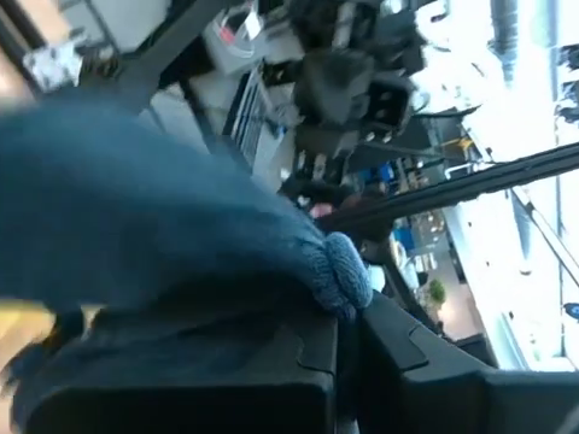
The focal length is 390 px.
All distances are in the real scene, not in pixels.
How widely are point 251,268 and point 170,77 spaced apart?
1021 mm

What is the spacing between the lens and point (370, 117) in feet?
1.325

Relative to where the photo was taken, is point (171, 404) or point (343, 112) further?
point (343, 112)

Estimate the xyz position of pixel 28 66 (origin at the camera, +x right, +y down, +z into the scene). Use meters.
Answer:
(-0.402, -0.231, 0.605)

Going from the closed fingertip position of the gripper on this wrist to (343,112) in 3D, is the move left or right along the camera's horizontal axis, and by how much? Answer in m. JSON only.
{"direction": "right", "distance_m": 0.034}

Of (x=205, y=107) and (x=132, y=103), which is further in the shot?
(x=205, y=107)

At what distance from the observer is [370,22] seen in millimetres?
341

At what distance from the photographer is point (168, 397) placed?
35mm

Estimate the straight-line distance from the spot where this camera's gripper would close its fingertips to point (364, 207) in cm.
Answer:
60.4

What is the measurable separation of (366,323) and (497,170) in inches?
25.54

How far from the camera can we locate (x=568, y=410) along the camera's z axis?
0.114 ft

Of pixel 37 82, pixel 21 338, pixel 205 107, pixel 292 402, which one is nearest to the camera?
pixel 292 402

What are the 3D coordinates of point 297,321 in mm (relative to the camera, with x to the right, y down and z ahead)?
(2, 20, 77)

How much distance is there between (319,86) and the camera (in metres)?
0.337

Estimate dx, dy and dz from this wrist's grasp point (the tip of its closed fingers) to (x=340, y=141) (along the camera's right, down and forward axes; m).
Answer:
(0.034, -0.087, 0.239)

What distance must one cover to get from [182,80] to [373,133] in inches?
29.35

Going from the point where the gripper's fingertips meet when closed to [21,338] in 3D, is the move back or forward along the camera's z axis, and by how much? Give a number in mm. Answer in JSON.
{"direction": "forward", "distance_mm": 382}

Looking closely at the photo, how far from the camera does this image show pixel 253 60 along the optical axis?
1.240 m

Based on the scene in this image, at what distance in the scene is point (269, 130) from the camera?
147.4 centimetres

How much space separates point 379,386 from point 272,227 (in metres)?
0.041

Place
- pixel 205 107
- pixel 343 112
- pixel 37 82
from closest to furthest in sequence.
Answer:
1. pixel 343 112
2. pixel 37 82
3. pixel 205 107

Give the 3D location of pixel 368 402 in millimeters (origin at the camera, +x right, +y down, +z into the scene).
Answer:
(16, 37, 76)

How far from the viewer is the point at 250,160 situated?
115.9 centimetres

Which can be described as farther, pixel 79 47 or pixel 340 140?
pixel 79 47

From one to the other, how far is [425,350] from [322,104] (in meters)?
0.300

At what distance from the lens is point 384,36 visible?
1.183 ft

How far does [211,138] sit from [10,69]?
1.711 feet
